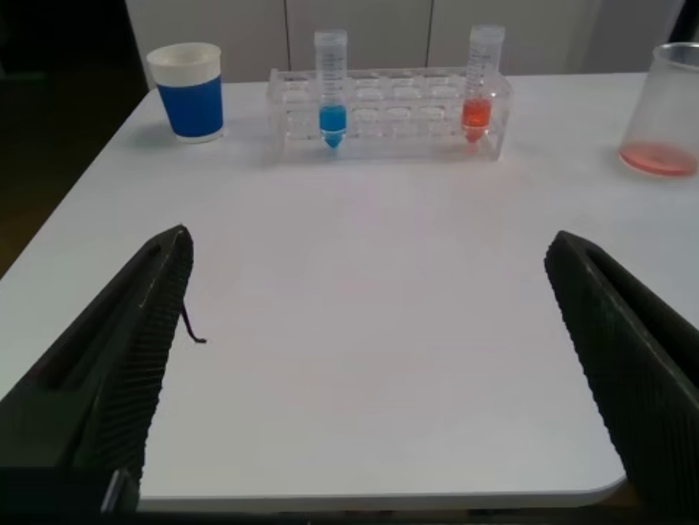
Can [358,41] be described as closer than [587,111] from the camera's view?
No

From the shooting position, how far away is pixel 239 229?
0.41 m

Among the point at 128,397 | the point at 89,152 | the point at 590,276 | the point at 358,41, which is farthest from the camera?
the point at 89,152

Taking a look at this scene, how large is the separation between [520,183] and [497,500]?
12.19 inches

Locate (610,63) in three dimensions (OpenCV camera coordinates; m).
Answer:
(0.699, -0.533, 1.288)

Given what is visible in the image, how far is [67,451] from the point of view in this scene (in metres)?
0.06

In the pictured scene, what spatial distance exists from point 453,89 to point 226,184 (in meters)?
0.25

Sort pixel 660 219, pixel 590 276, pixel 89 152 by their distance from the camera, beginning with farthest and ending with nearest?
1. pixel 89 152
2. pixel 660 219
3. pixel 590 276

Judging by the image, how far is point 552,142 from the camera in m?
0.53

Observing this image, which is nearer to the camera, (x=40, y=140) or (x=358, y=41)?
(x=358, y=41)

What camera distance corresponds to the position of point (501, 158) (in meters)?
0.50

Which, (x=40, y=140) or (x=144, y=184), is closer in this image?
(x=144, y=184)

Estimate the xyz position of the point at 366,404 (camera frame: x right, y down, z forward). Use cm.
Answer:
(1.0, 8.4, 28.1)

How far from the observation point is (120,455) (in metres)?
0.07

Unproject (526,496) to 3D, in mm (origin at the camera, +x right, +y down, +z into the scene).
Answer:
(91, 120, 245)

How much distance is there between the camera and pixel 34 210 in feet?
5.72

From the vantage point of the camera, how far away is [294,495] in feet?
0.79

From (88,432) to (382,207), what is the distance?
1.245 ft

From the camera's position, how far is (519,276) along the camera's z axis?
363 millimetres

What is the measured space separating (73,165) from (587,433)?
2.26m

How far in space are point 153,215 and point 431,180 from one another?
26.7cm

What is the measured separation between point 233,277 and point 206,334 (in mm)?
58

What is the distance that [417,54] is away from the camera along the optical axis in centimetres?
135.2
